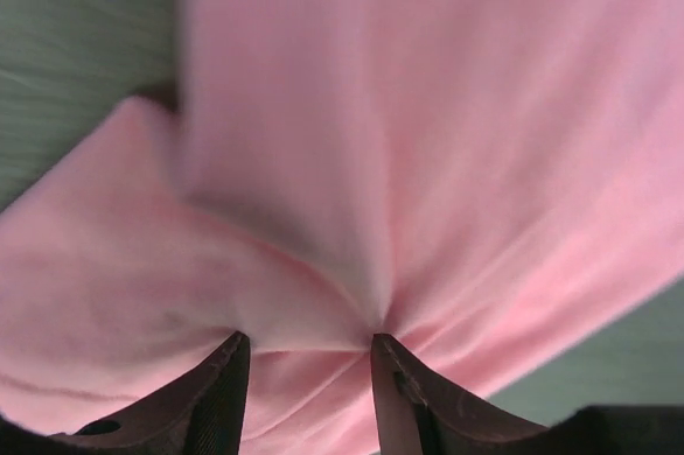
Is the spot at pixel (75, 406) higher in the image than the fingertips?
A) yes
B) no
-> B
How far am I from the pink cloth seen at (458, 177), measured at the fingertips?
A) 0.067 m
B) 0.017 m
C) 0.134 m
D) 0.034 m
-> A
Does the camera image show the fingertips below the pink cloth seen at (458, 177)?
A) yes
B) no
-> A
